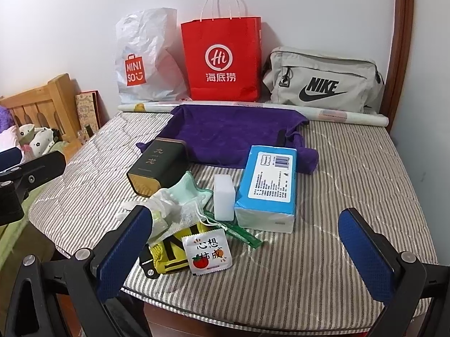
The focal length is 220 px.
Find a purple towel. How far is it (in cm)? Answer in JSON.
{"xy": [237, 130], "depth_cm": 58.1}
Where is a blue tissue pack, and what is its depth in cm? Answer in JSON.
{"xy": [271, 184], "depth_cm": 34.6}
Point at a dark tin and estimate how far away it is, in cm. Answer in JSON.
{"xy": [157, 165], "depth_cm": 38.2}
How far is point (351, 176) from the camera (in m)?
0.437
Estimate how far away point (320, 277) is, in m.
0.270
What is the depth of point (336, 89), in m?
0.588
